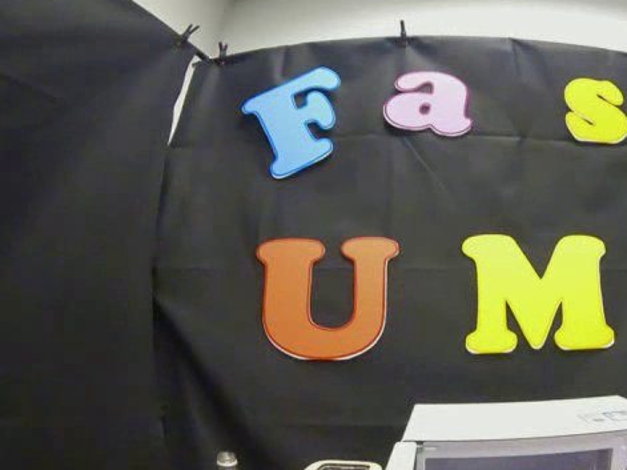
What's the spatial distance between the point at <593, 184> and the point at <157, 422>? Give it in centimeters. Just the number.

122.5

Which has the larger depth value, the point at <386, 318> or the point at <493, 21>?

point at <493, 21>

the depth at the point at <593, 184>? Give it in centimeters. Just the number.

87.2

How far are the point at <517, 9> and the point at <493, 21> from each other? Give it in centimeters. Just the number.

12.9

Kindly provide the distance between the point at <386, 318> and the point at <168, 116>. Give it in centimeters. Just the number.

83.1

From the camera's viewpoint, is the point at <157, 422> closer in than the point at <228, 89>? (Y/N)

Y.

